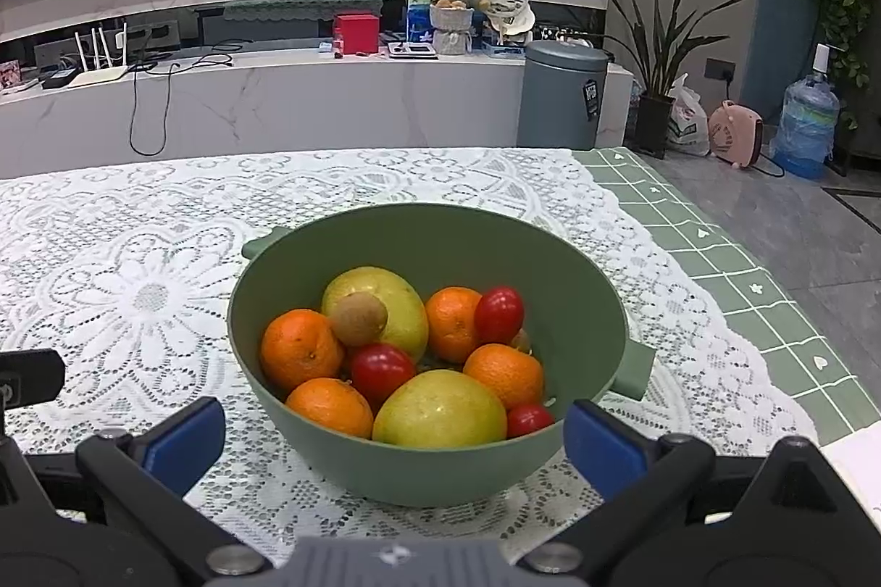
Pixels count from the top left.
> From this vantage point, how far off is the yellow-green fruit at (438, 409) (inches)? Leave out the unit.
9.2
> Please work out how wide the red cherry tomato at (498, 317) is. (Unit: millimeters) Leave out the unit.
28
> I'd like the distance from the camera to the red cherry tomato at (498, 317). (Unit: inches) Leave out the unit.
11.7
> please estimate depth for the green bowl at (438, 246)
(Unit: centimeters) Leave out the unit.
34.8
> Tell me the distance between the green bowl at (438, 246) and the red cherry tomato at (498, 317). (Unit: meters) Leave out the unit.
0.072
